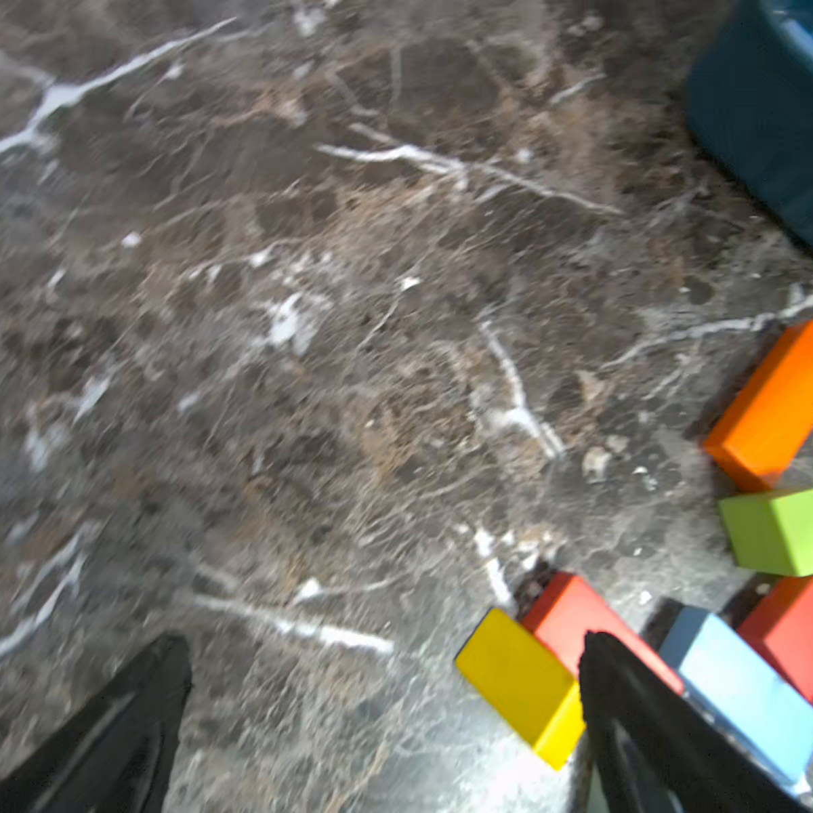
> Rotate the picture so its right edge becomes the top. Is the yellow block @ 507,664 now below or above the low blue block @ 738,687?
below
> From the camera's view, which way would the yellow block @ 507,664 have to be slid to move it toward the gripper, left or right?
left
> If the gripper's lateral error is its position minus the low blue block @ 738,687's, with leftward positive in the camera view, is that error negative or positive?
positive
